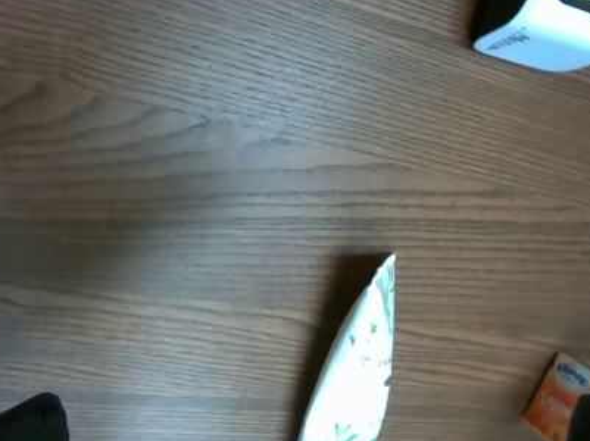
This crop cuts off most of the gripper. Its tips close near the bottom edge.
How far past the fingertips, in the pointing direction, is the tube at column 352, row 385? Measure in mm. approximately 182 mm
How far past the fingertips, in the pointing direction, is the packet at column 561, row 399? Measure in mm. approximately 257 mm
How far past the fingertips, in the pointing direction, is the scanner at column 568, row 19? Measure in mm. approximately 247 mm
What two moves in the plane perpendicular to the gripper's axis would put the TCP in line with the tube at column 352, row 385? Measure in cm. right 3.1 cm, down 15.3 cm
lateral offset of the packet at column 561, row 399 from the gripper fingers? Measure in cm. right 22.9 cm
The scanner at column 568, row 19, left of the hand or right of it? right
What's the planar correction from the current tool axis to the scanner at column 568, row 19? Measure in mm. right 157 mm, up 73 mm
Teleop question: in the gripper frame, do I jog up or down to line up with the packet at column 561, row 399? down
